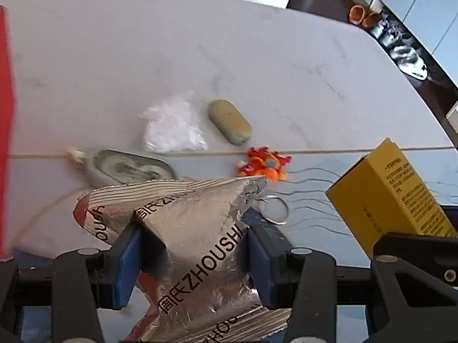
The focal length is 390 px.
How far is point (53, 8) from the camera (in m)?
0.452
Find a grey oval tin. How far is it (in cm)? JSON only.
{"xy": [124, 165], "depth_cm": 31.0}
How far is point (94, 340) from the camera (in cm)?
6.3
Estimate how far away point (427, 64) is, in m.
2.136
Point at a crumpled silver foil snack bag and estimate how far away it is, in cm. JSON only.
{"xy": [192, 236], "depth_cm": 14.2}
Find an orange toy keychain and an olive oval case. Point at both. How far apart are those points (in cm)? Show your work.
Orange toy keychain: pixel (263, 163), depth ≈ 34.9 cm
Olive oval case: pixel (229, 121), depth ≈ 37.0 cm
Offset across the image ≈ 4.9 cm
Depth offset = 37.0 − 34.9 = 2.1 cm
Distance = √(offset across the image² + depth offset²) = √(4.9² + 2.1²) = 5.3 cm
